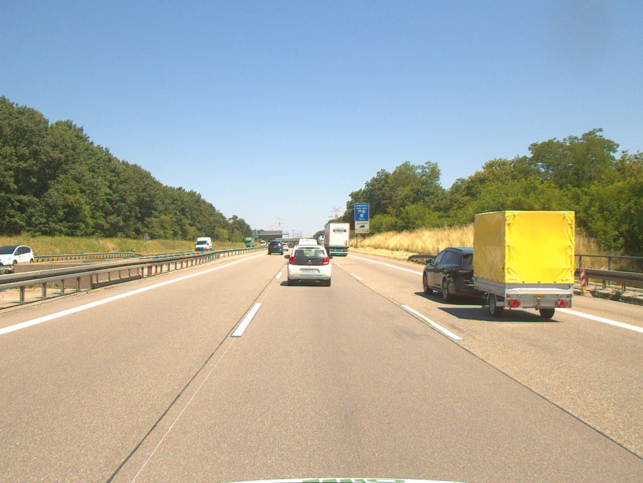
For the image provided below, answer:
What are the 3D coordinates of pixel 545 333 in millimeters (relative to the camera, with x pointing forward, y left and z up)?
(11685, -4030, -1577)

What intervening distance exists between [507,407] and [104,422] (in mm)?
3666

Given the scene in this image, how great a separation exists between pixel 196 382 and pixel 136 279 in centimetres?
1993

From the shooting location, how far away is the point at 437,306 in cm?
1663

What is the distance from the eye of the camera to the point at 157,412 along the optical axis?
5.86m

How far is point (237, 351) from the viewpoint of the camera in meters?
9.36

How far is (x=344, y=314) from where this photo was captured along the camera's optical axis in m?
14.4

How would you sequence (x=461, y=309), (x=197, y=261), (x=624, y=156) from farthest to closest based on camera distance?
1. (x=624, y=156)
2. (x=197, y=261)
3. (x=461, y=309)

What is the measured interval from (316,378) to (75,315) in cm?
796

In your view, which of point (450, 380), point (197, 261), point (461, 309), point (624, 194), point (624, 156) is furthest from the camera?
point (624, 156)

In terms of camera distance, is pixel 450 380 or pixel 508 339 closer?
pixel 450 380

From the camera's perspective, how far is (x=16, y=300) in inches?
661

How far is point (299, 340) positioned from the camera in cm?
1044

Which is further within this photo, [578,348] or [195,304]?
[195,304]

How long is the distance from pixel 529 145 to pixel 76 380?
6609 cm

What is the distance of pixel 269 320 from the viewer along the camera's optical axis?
1299 cm

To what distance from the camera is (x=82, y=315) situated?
44.4 feet

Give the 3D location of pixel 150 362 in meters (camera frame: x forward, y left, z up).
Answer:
(8.32, 2.20, -1.47)

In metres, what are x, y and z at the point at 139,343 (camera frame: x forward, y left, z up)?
(9.85, 2.77, -1.48)

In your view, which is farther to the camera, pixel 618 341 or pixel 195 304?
pixel 195 304

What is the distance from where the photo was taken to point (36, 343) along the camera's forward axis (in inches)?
384

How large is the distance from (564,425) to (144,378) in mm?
4407

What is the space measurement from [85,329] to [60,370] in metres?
3.87
